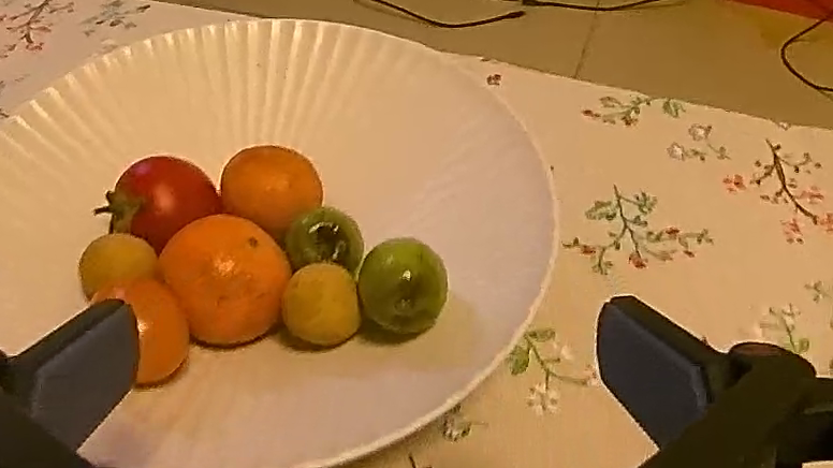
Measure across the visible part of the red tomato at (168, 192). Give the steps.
Actual size ≈ 3.7 cm
Edge pixels: (112, 226), (202, 172)
Size in the image = √((202 - 112)² + (226 - 172)²) = 105 px
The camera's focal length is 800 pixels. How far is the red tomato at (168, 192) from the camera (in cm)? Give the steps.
Distance from the camera = focal length · actual size / size in the image = 800 · 3.7 / 105 = 28.2 cm
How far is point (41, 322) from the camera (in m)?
0.240
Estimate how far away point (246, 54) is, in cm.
33.6
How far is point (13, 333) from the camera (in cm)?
22.9
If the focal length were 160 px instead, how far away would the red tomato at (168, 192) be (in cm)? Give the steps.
Distance from the camera = focal length · actual size / size in the image = 160 · 3.7 / 105 = 5.6 cm
